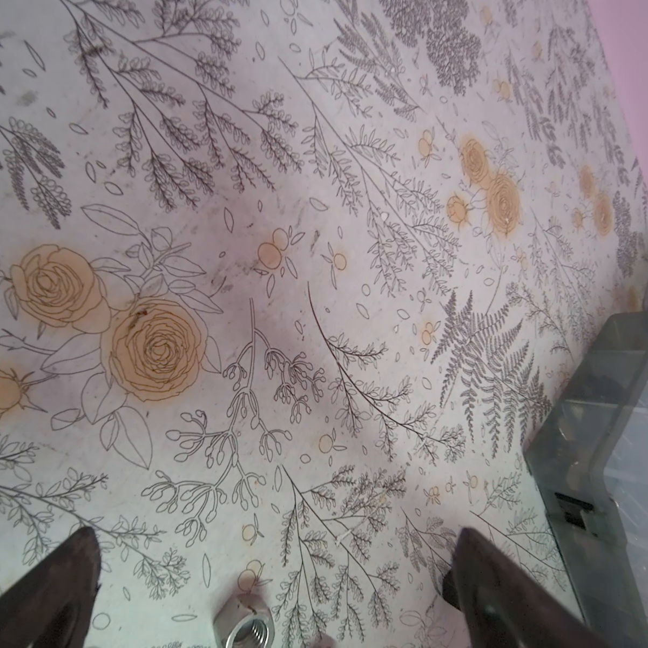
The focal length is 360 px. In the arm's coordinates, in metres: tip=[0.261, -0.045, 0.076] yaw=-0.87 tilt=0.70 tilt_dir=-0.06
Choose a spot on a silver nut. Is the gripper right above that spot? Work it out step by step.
Silver nut: at (244, 628)
Where the gripper would land: (191, 470)
Offset right in the picture ≈ 0.024 m
Offset up in the picture ≈ -0.070 m
Picture right, in the arm's axes = (cos(yaw), sin(yaw)) = (cos(-0.87), sin(-0.87)) = (0.645, -0.764)
Picture up, in the arm's axes = (-sin(yaw), cos(yaw)) = (0.764, 0.645)
Move = offset right × picture right + offset up × picture up = 0.024 × (0.645, -0.764) + (-0.070) × (0.764, 0.645) = (-0.038, -0.063) m
Goal = tip + move = (0.261, -0.045) + (-0.038, -0.063) = (0.223, -0.108) m
Distance to move = √((-0.038)² + (-0.063)²) = 0.074 m
Lined up (within 0.02 m)? 0.074 ≥ 0.02, so no
